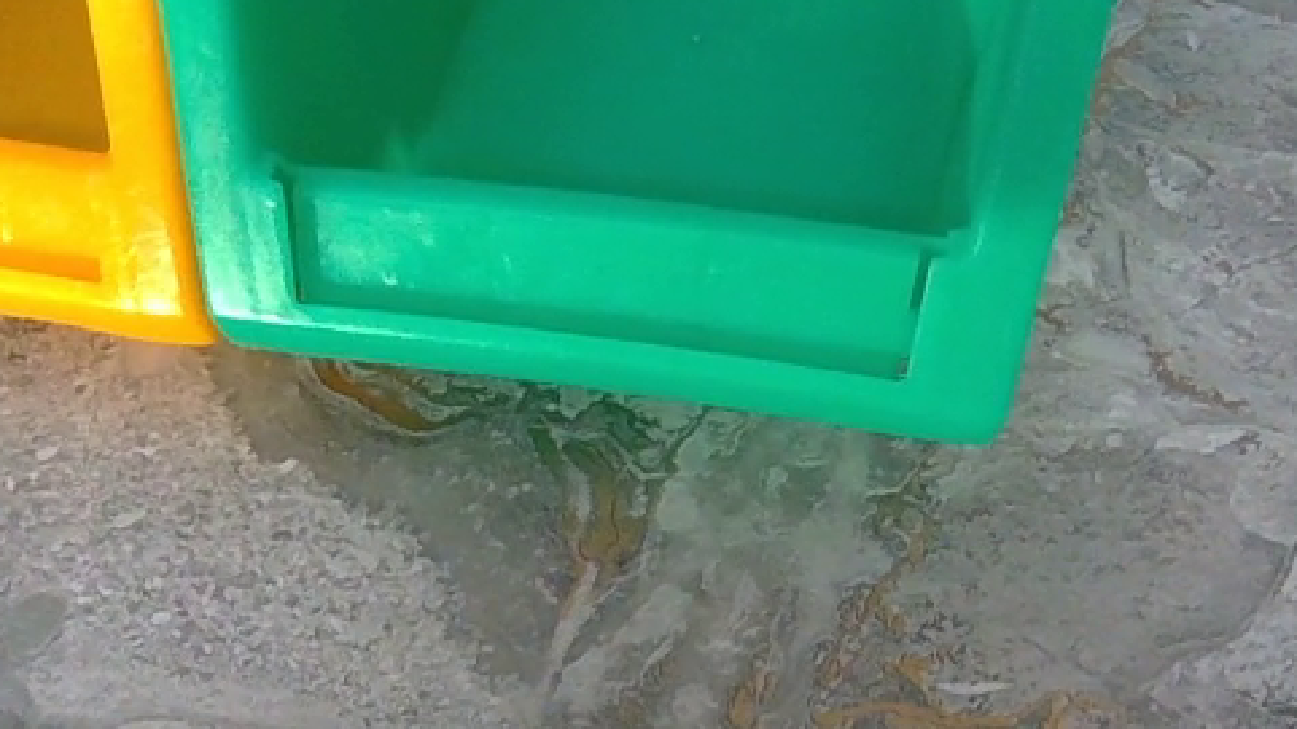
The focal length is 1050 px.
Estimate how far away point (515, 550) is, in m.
0.18
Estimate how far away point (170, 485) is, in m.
0.19
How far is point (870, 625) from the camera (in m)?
0.17
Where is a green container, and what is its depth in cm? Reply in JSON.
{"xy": [698, 108], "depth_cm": 20.6}
